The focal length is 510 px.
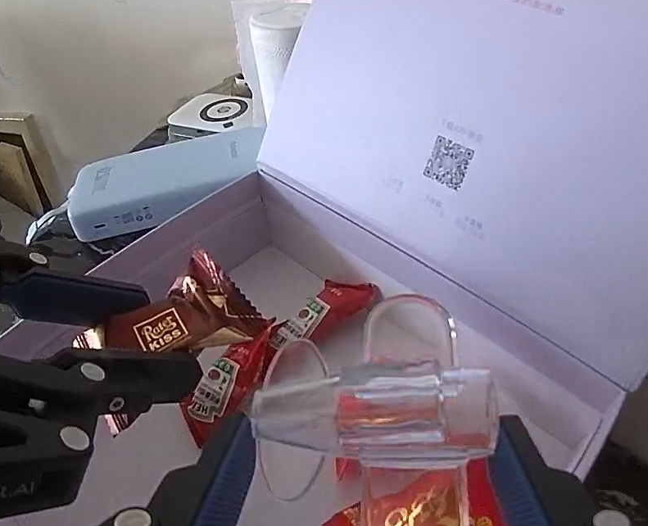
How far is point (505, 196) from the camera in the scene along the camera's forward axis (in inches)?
7.48

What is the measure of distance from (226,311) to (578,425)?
0.510 ft

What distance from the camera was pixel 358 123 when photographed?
23.3 cm

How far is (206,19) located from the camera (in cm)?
49.3

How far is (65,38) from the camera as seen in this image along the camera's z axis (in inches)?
23.46

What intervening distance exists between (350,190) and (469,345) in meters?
0.092

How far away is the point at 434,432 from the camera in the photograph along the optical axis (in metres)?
0.105

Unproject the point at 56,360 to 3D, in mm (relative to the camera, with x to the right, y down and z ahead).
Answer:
(-72, 25, 120)

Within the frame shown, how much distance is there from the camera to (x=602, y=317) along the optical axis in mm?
169

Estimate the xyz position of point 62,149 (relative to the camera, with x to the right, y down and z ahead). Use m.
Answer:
(-0.447, -0.196, 0.761)

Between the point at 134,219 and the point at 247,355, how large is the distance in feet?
0.506

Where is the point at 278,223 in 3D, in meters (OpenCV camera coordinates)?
(-0.027, -0.023, 0.296)

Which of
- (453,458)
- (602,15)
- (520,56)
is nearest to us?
(453,458)

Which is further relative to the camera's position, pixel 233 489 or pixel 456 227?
pixel 456 227

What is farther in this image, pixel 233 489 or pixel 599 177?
pixel 599 177

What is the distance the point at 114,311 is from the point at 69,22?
1.964 feet

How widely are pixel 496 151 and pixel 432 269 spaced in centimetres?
5.9

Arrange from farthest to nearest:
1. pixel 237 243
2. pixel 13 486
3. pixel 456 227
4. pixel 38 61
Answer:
pixel 38 61 > pixel 237 243 > pixel 456 227 > pixel 13 486

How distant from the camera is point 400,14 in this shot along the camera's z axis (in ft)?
0.697

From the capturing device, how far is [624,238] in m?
0.161

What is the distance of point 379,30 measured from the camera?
0.724 feet

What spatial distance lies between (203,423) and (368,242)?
0.377 feet

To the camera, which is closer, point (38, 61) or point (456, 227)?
point (456, 227)
